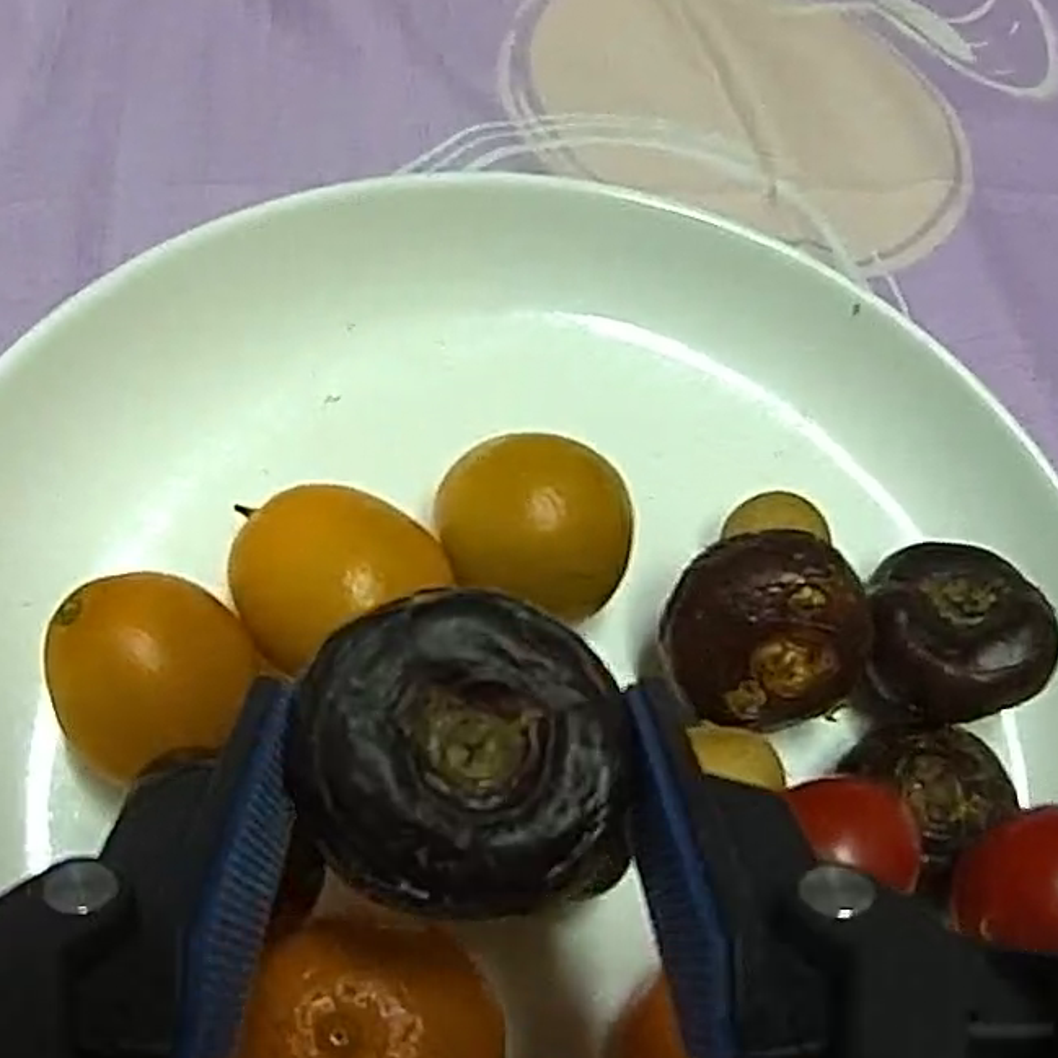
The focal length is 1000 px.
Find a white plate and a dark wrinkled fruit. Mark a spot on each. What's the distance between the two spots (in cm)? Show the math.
White plate: pixel (357, 333), depth ≈ 21.4 cm
Dark wrinkled fruit: pixel (457, 767), depth ≈ 10.6 cm
Difference across the image ≈ 6.3 cm
Depth difference = 21.4 − 10.6 = 10.8 cm
Total distance = √(difference across the image² + depth difference²) = √(6.3² + 10.8²) = 12.5 cm
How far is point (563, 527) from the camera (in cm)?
17.2
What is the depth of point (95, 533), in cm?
18.2
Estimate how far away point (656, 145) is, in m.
0.28
